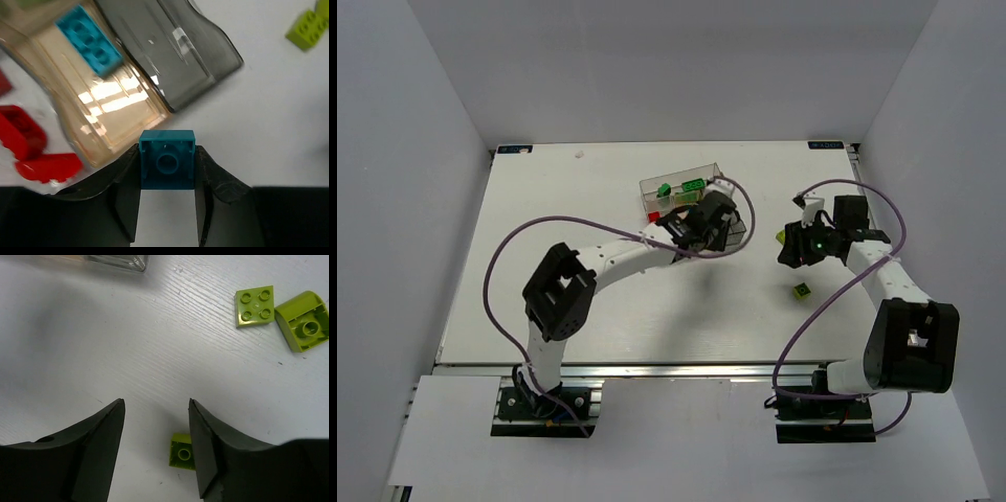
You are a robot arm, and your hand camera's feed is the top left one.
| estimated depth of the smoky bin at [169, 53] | 0.253m. |
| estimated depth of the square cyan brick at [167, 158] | 0.133m. |
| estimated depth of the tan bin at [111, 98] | 0.249m. |
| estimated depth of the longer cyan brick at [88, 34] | 0.223m. |
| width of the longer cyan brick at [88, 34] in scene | 0.031m. |
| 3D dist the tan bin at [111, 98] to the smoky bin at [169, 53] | 0.082m. |
